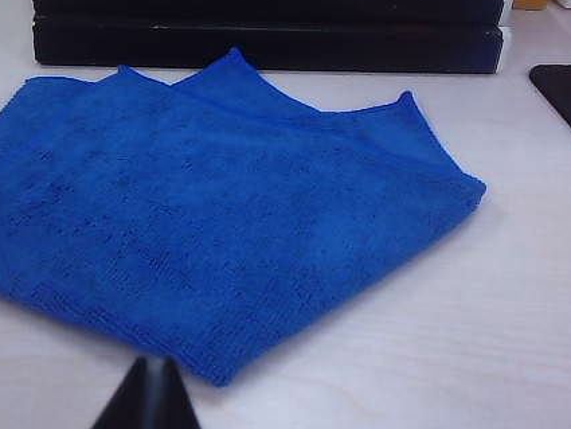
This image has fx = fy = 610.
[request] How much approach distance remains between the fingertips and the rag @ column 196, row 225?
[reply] 0.146 metres
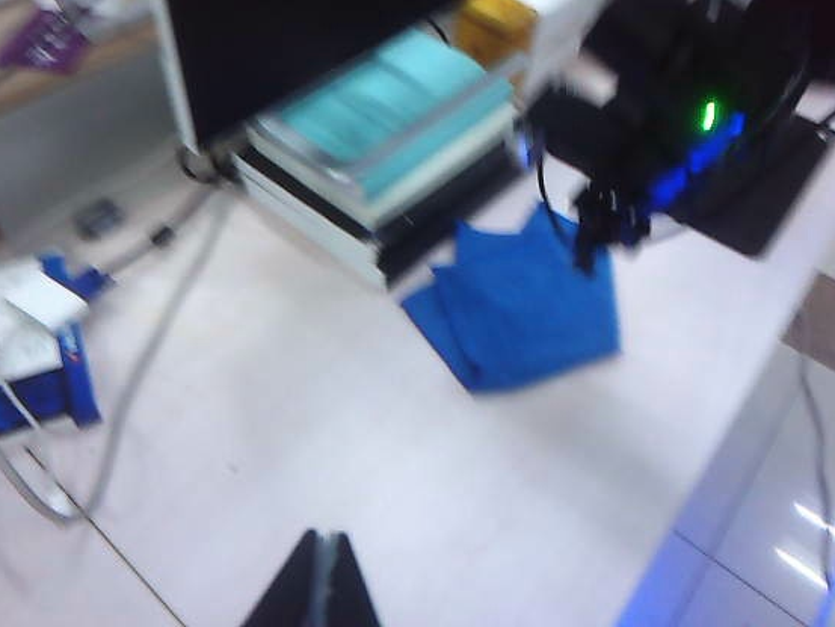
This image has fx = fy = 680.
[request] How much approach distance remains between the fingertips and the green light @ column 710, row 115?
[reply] 0.322 metres
